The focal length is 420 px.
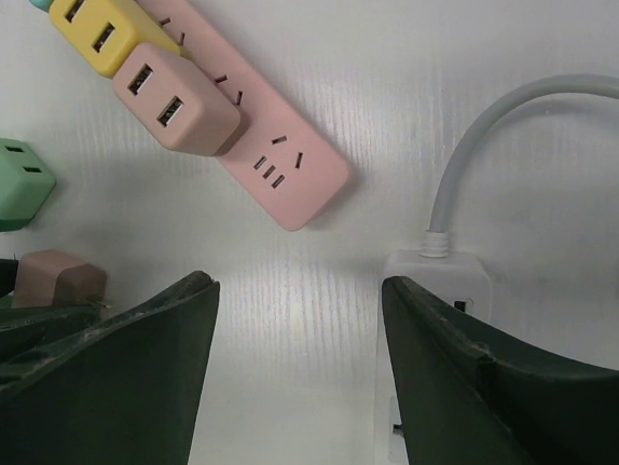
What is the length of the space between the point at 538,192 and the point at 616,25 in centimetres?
7.9

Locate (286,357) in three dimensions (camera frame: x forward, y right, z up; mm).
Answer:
(240, -13, -71)

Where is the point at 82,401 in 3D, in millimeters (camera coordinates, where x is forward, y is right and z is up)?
(61, -33, -25)

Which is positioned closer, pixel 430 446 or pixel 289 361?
pixel 430 446

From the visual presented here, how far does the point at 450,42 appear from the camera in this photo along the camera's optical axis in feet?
0.67

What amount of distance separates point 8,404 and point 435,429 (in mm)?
80

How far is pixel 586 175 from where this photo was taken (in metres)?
0.20

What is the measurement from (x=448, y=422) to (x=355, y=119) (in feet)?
0.54

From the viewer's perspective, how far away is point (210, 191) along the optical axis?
9.48 inches

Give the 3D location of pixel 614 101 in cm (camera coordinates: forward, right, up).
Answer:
(19.0, 13.7, 5.9)

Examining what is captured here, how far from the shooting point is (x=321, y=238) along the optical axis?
0.23 metres

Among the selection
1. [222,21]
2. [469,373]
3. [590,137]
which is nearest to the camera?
[469,373]

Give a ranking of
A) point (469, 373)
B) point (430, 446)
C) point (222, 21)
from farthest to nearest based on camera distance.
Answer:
point (222, 21) → point (430, 446) → point (469, 373)

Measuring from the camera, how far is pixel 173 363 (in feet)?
0.33

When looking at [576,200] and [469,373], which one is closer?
[469,373]

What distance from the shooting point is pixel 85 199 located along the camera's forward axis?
0.860 ft

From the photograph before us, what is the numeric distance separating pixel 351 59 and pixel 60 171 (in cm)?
19.2

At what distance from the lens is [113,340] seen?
0.08m

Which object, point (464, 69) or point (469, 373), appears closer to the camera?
point (469, 373)

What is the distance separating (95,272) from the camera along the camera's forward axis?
0.846 ft

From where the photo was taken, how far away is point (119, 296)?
10.37 inches

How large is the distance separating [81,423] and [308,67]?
199 millimetres

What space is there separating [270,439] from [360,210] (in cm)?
14.5
